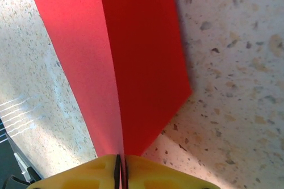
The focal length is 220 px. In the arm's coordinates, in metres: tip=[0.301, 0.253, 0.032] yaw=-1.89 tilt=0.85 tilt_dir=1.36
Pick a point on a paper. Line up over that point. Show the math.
Paper: at (133, 29)
Spot straight below the gripper: (159, 135)
Offset right in the picture ≈ -0.001 m
Offset up in the picture ≈ 0.057 m
Picture right, in the arm's axes = (cos(yaw), sin(yaw)) = (cos(-1.89), sin(-1.89)) = (-0.314, -0.949)
Picture up, in the arm's axes = (-sin(yaw), cos(yaw)) = (0.949, -0.314)
Move = offset right × picture right + offset up × picture up = -0.001 × (-0.314, -0.949) + 0.057 × (0.949, -0.314) = (0.054, -0.017) m
Target = tip + move = (0.301, 0.253) + (0.054, -0.017) = (0.355, 0.236) m
Distance to move = √(0.054² + (-0.017)²) = 0.057 m
Lined up to begin with (within 0.02 m)? 0.057 ≥ 0.02, so no
